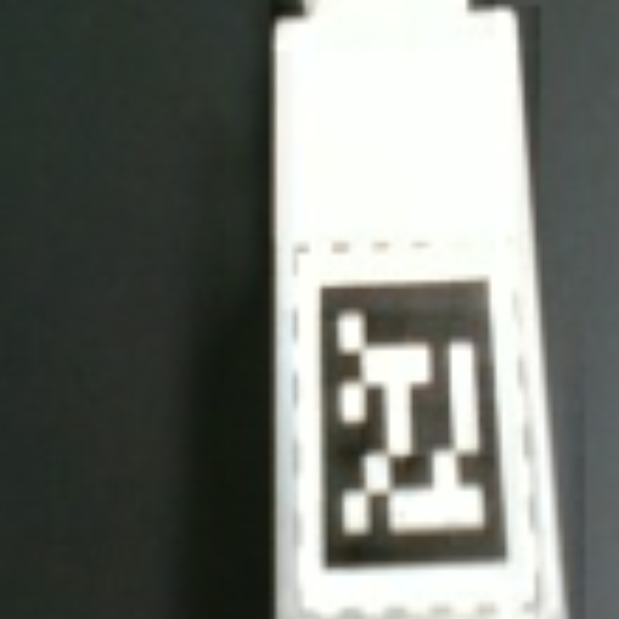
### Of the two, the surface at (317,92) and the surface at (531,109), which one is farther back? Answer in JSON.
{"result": "surface at (531,109)"}

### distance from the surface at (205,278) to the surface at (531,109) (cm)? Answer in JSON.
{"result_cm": 5.4}

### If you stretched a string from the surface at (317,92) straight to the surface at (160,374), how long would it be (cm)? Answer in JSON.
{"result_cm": 3.8}

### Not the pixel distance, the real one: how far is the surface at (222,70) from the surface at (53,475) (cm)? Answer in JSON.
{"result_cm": 4.6}

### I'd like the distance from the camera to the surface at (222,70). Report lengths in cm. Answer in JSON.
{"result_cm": 14.7}

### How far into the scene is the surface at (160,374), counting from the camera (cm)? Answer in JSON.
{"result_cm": 13.2}

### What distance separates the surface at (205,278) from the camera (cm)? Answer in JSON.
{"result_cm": 13.6}

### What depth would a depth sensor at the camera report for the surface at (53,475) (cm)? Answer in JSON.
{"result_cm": 12.8}

